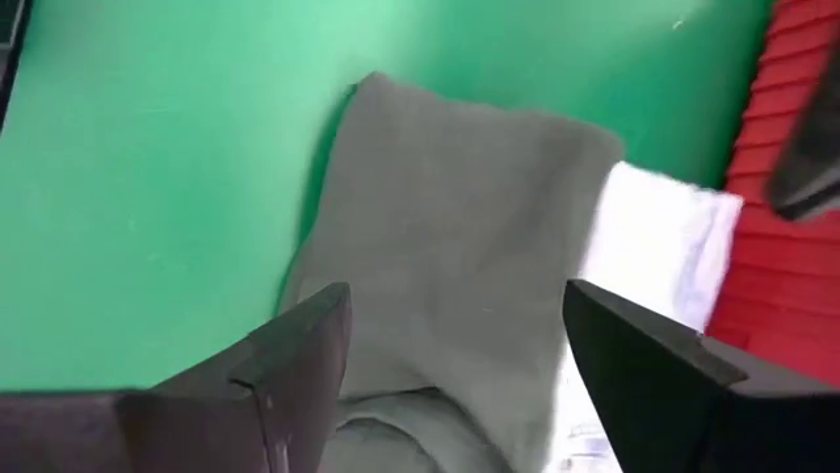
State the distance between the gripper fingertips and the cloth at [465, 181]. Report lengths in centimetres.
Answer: Estimated at 16.3 centimetres.
